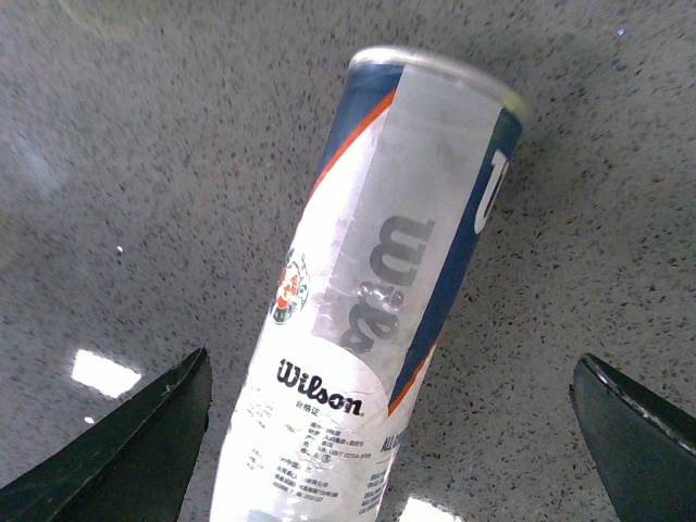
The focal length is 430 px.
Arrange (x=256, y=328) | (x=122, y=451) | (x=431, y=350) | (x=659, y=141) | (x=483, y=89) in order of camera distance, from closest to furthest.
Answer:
(x=122, y=451)
(x=483, y=89)
(x=431, y=350)
(x=659, y=141)
(x=256, y=328)

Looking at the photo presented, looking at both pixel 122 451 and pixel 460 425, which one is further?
pixel 460 425

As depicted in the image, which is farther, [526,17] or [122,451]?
[526,17]

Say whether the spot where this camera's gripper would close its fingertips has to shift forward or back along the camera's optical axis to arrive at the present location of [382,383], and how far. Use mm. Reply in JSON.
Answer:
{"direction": "forward", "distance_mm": 55}

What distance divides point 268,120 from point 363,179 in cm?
11.8

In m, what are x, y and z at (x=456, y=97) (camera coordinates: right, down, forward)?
(0.035, -0.055, 0.141)

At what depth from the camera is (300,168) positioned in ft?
0.771

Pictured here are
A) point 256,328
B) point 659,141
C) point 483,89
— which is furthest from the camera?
point 256,328

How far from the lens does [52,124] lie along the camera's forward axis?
0.922ft

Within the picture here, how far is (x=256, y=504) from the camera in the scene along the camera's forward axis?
16.2cm

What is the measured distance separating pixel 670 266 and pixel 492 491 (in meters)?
0.132

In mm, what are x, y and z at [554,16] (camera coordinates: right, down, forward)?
(97, -117, 201)

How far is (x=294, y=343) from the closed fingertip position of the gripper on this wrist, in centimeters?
6.4

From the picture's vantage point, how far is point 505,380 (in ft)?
0.678

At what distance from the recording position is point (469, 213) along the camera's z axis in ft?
0.499

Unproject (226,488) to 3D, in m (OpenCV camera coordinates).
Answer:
(-0.048, 0.088, 0.170)

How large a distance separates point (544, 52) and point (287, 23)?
0.135m

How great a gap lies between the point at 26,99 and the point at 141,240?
133mm

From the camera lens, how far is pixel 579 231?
0.649 feet

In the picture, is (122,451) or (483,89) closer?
(122,451)

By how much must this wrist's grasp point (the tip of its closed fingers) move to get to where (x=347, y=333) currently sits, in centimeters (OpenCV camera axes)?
(-0.8, 0.1, 5.1)

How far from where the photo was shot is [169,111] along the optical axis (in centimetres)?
25.7

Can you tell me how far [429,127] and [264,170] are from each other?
0.123 meters

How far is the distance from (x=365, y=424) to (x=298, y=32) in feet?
0.671

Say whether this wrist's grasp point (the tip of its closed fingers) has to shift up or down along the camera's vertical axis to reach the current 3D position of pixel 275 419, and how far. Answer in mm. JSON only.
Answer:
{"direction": "down", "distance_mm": 34}

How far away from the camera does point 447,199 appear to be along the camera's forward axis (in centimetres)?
14.7

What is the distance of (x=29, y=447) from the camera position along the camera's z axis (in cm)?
29.3
